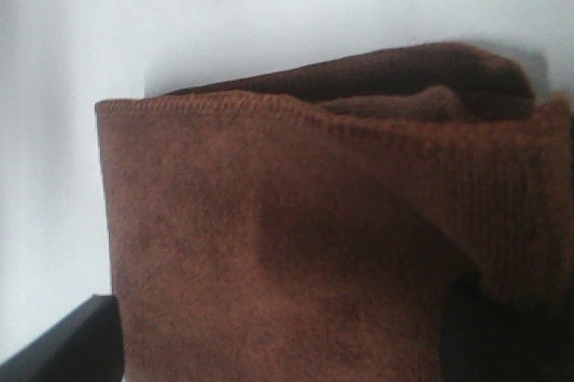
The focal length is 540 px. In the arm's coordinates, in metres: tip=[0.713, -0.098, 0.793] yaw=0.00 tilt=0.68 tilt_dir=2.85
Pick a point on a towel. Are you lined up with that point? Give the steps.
Towel: pixel (309, 271)
Where the gripper would land if lowered vertically: (327, 299)
Offset right in the picture ≈ -0.006 m
Offset up in the picture ≈ 0.007 m
Picture right, in the arm's axes = (cos(yaw), sin(yaw)) = (cos(0.00), sin(0.00)) = (1.000, 0.000)
Picture up, in the arm's axes = (-sin(yaw), cos(yaw)) = (0.000, 1.000)
Move = offset right * picture right + offset up * picture up = -0.006 * (1.000, 0.000) + 0.007 * (0.000, 1.000) = (-0.006, 0.007) m
Goal = tip + move = (0.713, -0.098) + (-0.006, 0.007) = (0.707, -0.091) m
Distance to move = sqrt((-0.006)^2 + 0.007^2) = 0.009 m
Lined up (within 0.02 m)? 0.009 < 0.02, so yes
